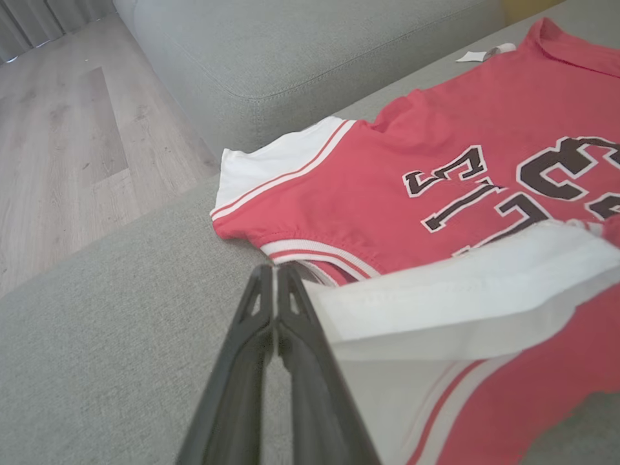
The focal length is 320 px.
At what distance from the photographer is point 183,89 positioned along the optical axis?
2.338ft

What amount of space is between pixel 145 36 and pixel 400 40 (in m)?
0.872

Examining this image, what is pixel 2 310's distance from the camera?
10.14 inches

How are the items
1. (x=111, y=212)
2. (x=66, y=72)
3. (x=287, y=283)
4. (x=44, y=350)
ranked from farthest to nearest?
(x=66, y=72)
(x=111, y=212)
(x=44, y=350)
(x=287, y=283)

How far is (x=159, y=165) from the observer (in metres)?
0.993

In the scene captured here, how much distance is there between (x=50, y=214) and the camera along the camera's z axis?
919mm

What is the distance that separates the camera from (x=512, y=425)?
138 millimetres

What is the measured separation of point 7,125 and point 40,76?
2.137ft

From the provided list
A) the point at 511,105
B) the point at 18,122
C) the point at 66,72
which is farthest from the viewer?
the point at 66,72

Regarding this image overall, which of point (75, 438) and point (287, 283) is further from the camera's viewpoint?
point (75, 438)

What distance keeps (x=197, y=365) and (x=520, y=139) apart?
276 millimetres

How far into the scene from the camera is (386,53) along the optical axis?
20.81 inches

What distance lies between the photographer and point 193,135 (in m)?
1.073

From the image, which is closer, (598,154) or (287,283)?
(287,283)

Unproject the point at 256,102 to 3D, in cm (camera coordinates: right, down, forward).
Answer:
(-8.4, -20.1, 48.8)

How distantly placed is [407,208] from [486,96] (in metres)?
0.157

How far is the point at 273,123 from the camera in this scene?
494 mm

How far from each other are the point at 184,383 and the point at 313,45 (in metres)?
0.522

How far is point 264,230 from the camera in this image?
22.2 centimetres

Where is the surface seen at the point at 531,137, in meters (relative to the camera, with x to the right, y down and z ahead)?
(0.162, -0.069, 0.249)

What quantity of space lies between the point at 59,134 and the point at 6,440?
1537 millimetres

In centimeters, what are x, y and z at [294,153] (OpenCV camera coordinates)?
(-1.6, -7.7, 31.3)

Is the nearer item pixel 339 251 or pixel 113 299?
pixel 339 251
